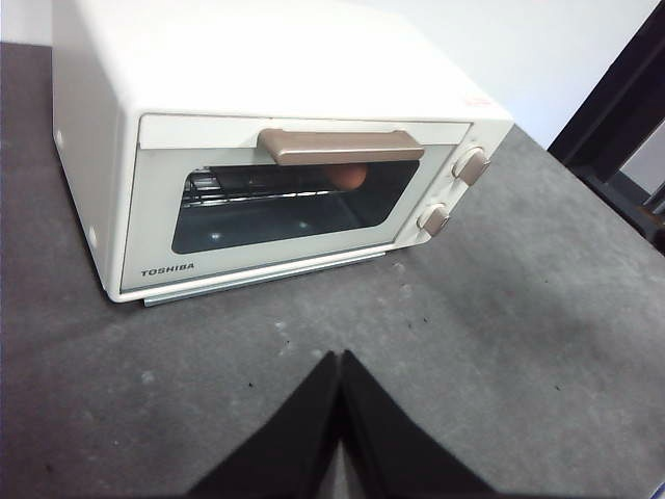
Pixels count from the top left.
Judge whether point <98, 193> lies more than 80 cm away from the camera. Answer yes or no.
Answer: No
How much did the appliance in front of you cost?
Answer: I can't tell its price from a photo.
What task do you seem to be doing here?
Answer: I may be about to open the toaster oven to take out the item inside, or I may have just put it in and closed the door.
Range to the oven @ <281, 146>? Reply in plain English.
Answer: It's 30.2 cm away.
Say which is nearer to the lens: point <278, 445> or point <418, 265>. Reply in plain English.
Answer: It's point <278, 445>.
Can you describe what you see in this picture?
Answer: A white Toshiba toaster oven with a brownish handle and two knobs sits closed on a dark grey surface, with a rounded orange-brown object visible inside through its window, and my dark gripper shows at the bottom edge.
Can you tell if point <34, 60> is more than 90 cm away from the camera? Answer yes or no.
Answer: No
